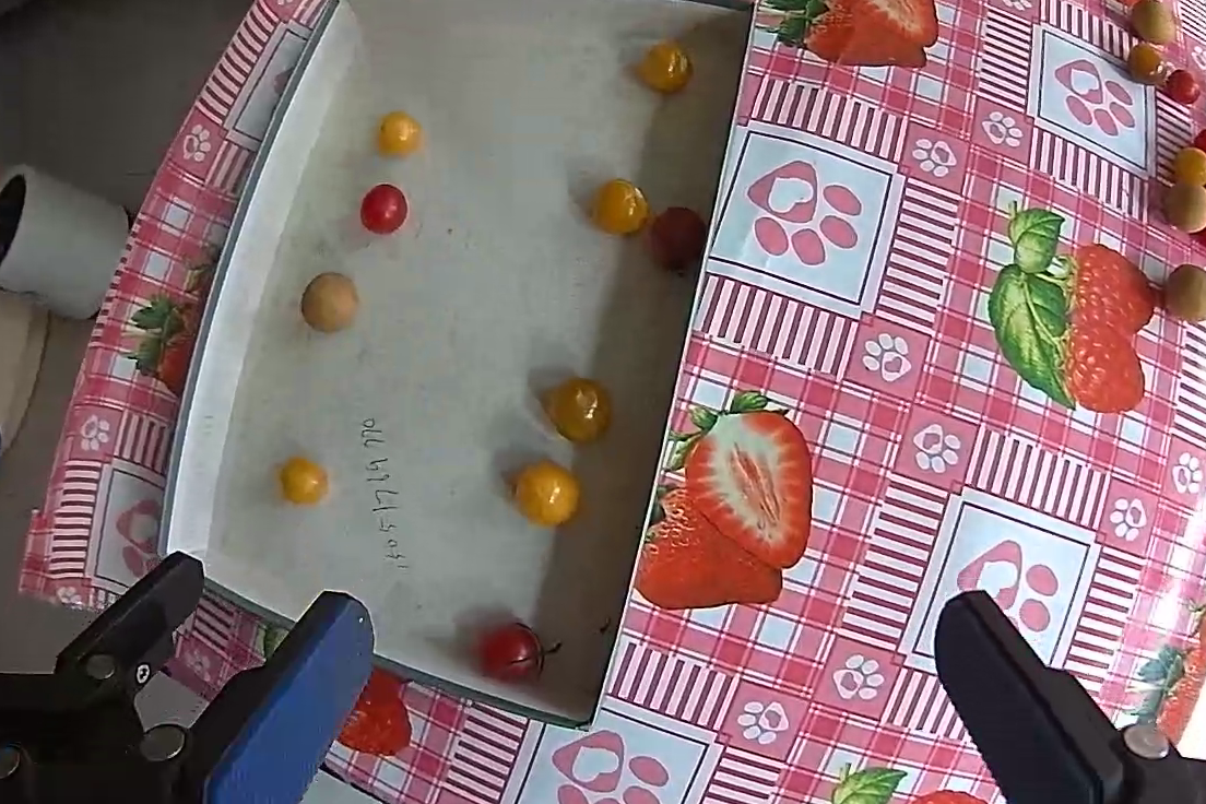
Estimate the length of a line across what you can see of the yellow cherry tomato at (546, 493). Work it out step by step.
True size ~ 2.4 cm
Endpoints: (523, 470), (570, 517)
Size in pixels = sqrt((570 - 523)**2 + (517 - 470)**2) = 66 px
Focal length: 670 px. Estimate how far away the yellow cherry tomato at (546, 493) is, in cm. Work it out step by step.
Distance from the camera = focal length * true size / size in pixels = 670 * 2.4 / 66 = 24.4 cm
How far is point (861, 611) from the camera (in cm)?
24.4
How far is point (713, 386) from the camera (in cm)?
26.1
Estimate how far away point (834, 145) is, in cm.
26.6
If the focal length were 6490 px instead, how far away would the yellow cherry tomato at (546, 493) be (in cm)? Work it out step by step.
Distance from the camera = focal length * true size / size in pixels = 6490 * 2.4 / 66 = 236.0 cm
